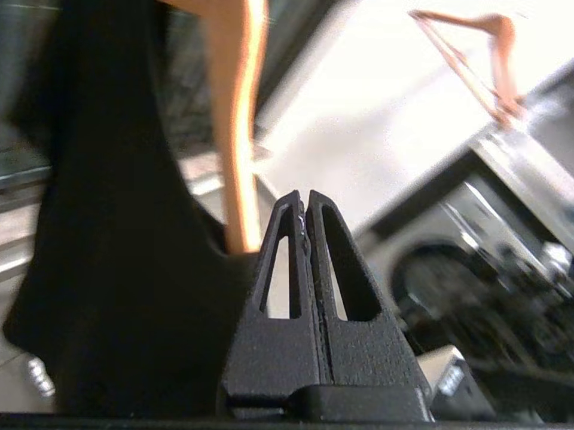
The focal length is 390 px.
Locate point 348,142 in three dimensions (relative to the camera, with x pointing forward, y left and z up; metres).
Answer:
(1.645, -0.251, 0.303)

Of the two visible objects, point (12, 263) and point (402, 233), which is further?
point (402, 233)

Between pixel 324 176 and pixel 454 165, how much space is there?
0.55 m

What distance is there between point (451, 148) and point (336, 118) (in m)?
0.47

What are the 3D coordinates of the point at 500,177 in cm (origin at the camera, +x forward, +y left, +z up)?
(139.2, -74.1, 13.2)

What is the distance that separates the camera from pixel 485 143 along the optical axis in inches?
54.66

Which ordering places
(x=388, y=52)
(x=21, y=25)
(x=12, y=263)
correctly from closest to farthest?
(x=21, y=25) → (x=12, y=263) → (x=388, y=52)

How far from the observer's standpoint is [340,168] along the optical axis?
1.71 metres

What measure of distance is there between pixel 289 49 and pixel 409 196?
726 mm

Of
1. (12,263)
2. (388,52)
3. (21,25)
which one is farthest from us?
(388,52)

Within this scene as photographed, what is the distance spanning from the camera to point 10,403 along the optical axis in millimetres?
1041

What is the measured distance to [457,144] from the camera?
1.40 meters

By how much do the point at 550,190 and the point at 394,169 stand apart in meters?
0.53

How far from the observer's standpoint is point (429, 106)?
140.9 centimetres

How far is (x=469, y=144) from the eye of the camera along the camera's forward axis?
1388 mm

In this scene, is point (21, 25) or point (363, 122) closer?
point (21, 25)

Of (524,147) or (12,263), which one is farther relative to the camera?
(524,147)

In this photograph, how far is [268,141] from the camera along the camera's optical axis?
1.80 m

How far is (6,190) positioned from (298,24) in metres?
1.04

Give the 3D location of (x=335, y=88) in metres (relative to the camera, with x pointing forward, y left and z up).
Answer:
(1.590, -0.193, 0.510)

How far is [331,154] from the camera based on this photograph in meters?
1.71

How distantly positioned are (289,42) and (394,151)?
1.879 feet

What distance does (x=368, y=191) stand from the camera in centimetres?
167.5
